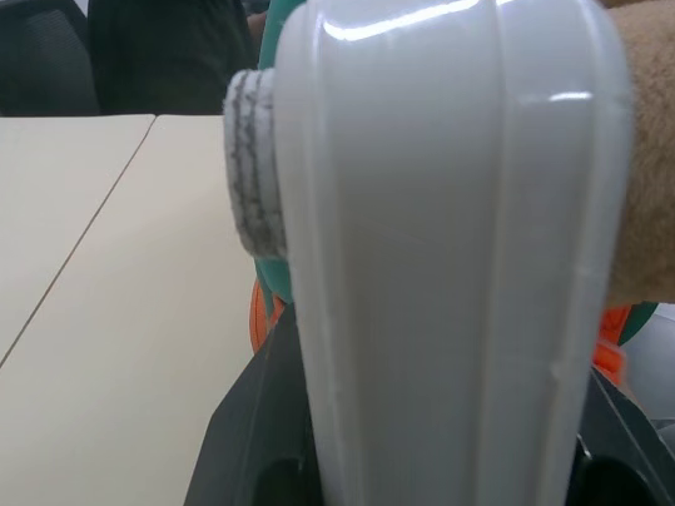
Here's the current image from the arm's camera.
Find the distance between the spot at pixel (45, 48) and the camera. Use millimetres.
About 915 millimetres.
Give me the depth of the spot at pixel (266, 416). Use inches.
About 2.4 inches.
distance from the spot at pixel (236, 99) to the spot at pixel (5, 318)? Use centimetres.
About 37.1 centimetres.
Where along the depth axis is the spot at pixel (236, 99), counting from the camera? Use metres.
About 0.064 metres.
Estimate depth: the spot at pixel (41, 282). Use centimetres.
About 38.2 centimetres.
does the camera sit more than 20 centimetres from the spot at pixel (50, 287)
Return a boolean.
True
